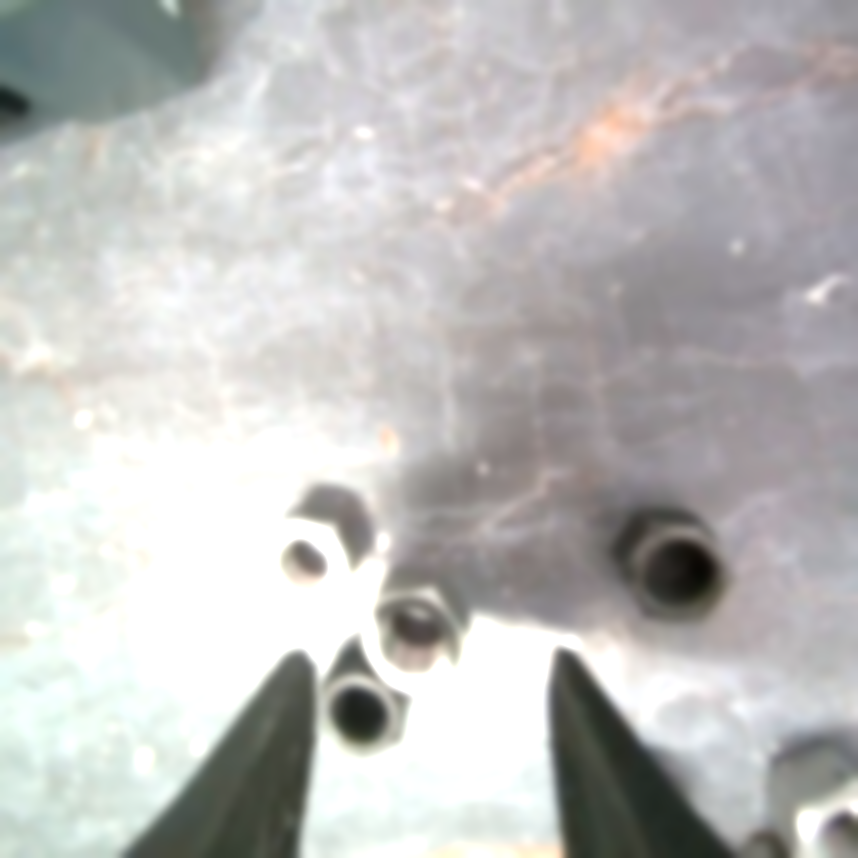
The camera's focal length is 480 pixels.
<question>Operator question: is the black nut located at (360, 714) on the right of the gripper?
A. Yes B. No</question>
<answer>B. No</answer>
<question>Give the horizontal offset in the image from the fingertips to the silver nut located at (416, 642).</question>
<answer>left by 0.003 metres</answer>
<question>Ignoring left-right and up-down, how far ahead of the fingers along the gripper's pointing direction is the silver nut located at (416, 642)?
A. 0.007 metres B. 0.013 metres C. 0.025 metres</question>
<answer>C. 0.025 metres</answer>
